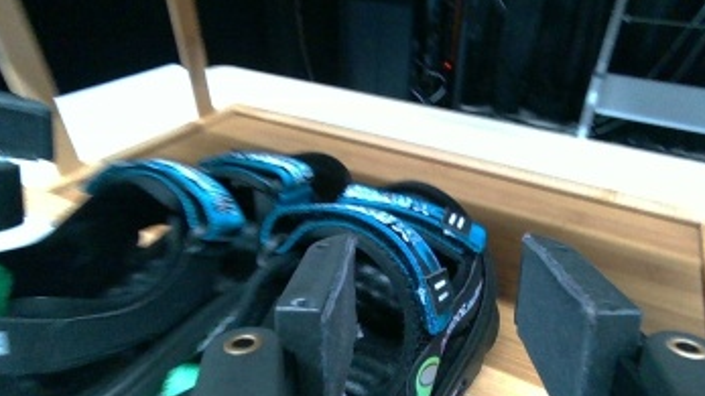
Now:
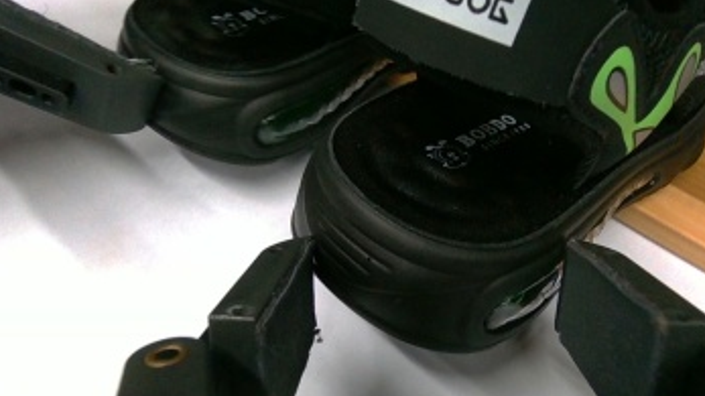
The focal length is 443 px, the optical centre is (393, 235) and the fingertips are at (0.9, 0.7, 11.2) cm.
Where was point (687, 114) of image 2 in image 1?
[466, 329]
